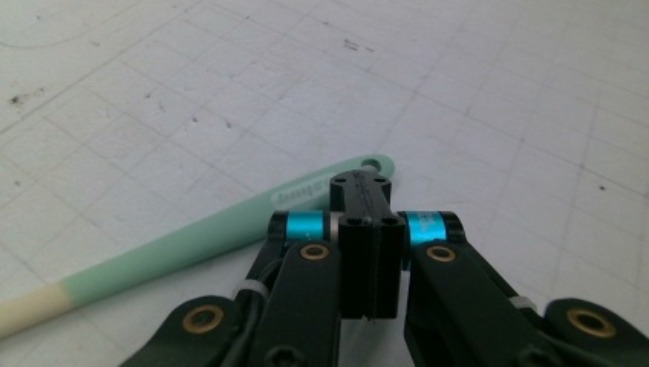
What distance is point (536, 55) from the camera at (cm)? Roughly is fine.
17 centimetres, roughly.
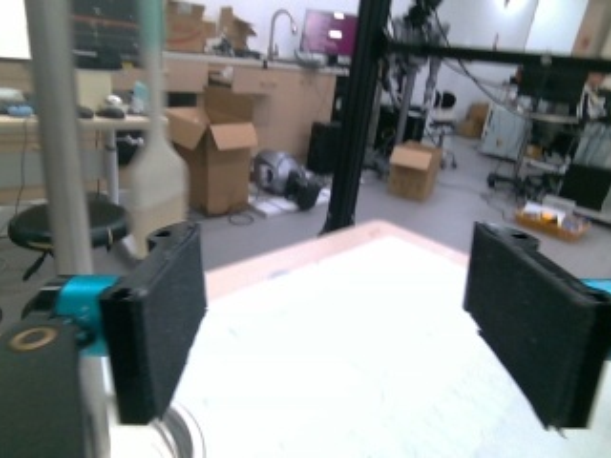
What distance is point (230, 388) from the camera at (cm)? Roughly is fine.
38 centimetres, roughly.
